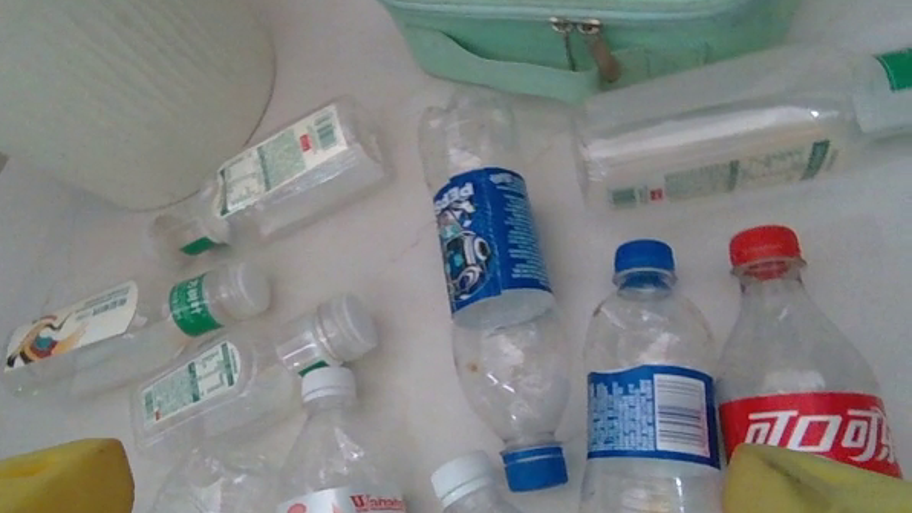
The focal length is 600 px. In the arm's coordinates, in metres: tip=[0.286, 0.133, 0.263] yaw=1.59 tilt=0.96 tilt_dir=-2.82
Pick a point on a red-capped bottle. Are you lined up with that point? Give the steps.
Red-capped bottle: pixel (798, 394)
Going straight down, the gripper lands at: (601, 510)
Gap right in the picture: about 0.084 m
Gap up in the picture: about 0.042 m
Picture right, in the arm's axes = (cos(yaw), sin(yaw)) = (cos(1.59), sin(1.59)) = (-0.019, 1.000)
Picture up, in the arm's axes = (-sin(yaw), cos(yaw)) = (-1.000, -0.019)
Move = gap right * picture right + gap up * picture up = 0.084 * (-0.019, 1.000) + 0.042 * (-1.000, -0.019) = (-0.044, 0.083) m
Goal = tip + move = (0.286, 0.133) + (-0.044, 0.083) = (0.242, 0.216) m
Length of the move = sqrt((-0.044)^2 + 0.083^2) = 0.094 m
Lined up (within 0.02 m)? 0.094 >= 0.02, so no
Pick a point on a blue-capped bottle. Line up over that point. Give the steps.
Blue-capped bottle: pixel (648, 409)
Going straight down, the gripper lands at: (601, 510)
Gap right in the picture: about 0.026 m
Gap up in the picture: about 0.041 m
Picture right, in the arm's axes = (cos(yaw), sin(yaw)) = (cos(1.59), sin(1.59)) = (-0.019, 1.000)
Picture up, in the arm's axes = (-sin(yaw), cos(yaw)) = (-1.000, -0.019)
Move = gap right * picture right + gap up * picture up = 0.026 * (-0.019, 1.000) + 0.041 * (-1.000, -0.019) = (-0.041, 0.025) m
Goal = tip + move = (0.286, 0.133) + (-0.041, 0.025) = (0.245, 0.158) m
Length of the move = sqrt((-0.041)^2 + 0.025^2) = 0.048 m
Lined up before moving (within 0.02 m)? 0.048 >= 0.02, so no
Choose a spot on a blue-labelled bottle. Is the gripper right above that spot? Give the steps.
Blue-labelled bottle: pixel (485, 256)
Going straight down, the gripper lands at: (601, 510)
Gap right in the picture: about -0.046 m
Gap up in the picture: about 0.126 m
Picture right, in the arm's axes = (cos(yaw), sin(yaw)) = (cos(1.59), sin(1.59)) = (-0.019, 1.000)
Picture up, in the arm's axes = (-sin(yaw), cos(yaw)) = (-1.000, -0.019)
Move = gap right * picture right + gap up * picture up = -0.046 * (-0.019, 1.000) + 0.126 * (-1.000, -0.019) = (-0.125, -0.048) m
Goal = tip + move = (0.286, 0.133) + (-0.125, -0.048) = (0.161, 0.085) m
Length of the move = sqrt((-0.125)^2 + (-0.048)^2) = 0.134 m
Lined up (within 0.02 m)? 0.134 >= 0.02, so no
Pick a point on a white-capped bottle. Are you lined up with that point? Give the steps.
White-capped bottle: pixel (334, 501)
Going straight down, the gripper lands at: (601, 510)
Gap right in the picture: about -0.129 m
Gap up in the picture: about 0.004 m
Picture right, in the arm's axes = (cos(yaw), sin(yaw)) = (cos(1.59), sin(1.59)) = (-0.019, 1.000)
Picture up, in the arm's axes = (-sin(yaw), cos(yaw)) = (-1.000, -0.019)
Move = gap right * picture right + gap up * picture up = -0.129 * (-0.019, 1.000) + 0.004 * (-1.000, -0.019) = (-0.002, -0.129) m
Goal = tip + move = (0.286, 0.133) + (-0.002, -0.129) = (0.284, 0.004) m
Length of the move = sqrt((-0.002)^2 + (-0.129)^2) = 0.129 m
Lined up (within 0.02 m)? 0.129 >= 0.02, so no
